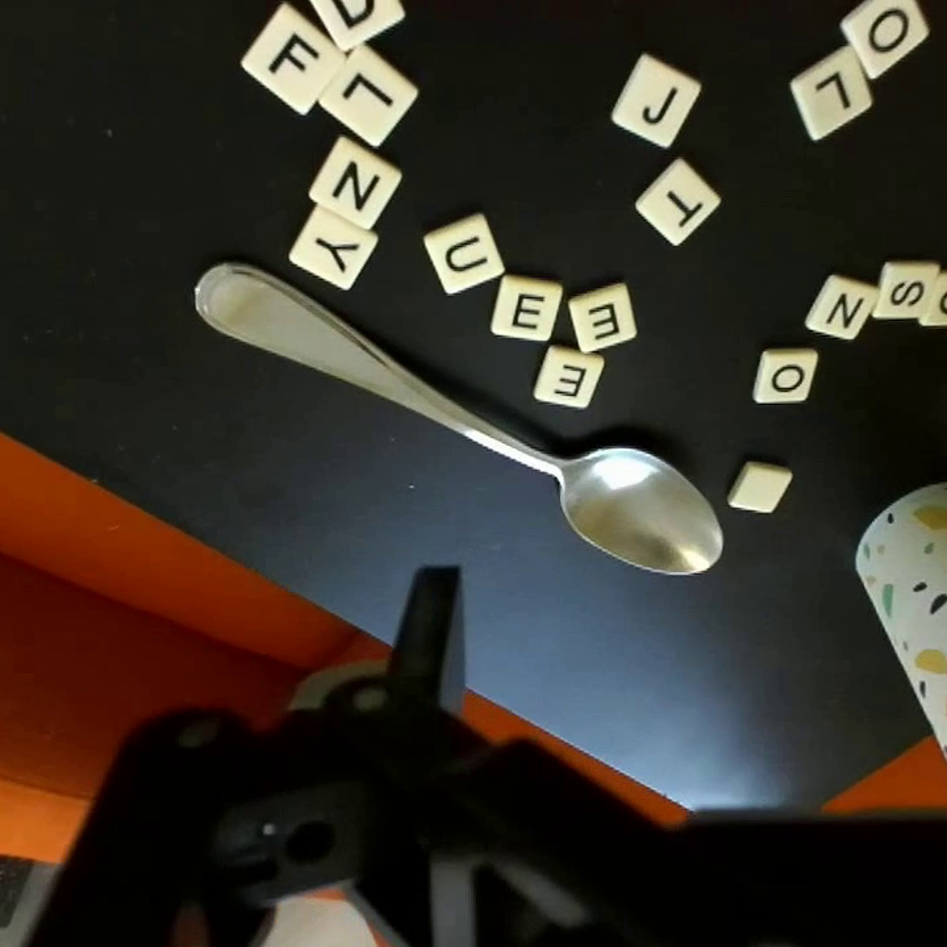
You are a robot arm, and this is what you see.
Grasp planning: width of the partly hidden tile located at (659, 94)? Tell me briefly.
Answer: Looks like 19 millimetres.
What distance is there between the spoon located at (635, 508) and the speckled paper cup located at (945, 530)? Tell me briefly.
Answer: Approximately 113 millimetres.
What's the z-distance of the speckled paper cup from the camera? Tell me briefly.
Answer: I'd say 353 millimetres.
